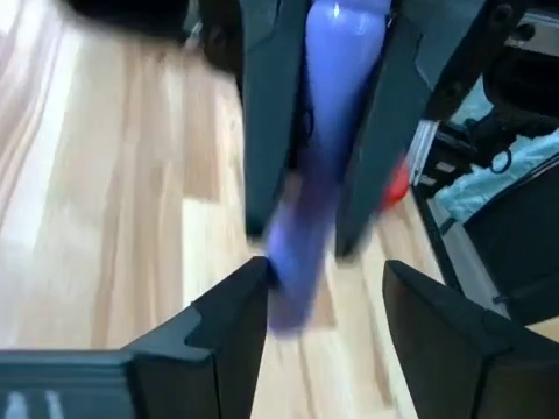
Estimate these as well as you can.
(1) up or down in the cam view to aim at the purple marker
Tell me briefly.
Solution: Should be up.
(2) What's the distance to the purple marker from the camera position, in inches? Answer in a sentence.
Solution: It's roughly 2.8 in from the lens.
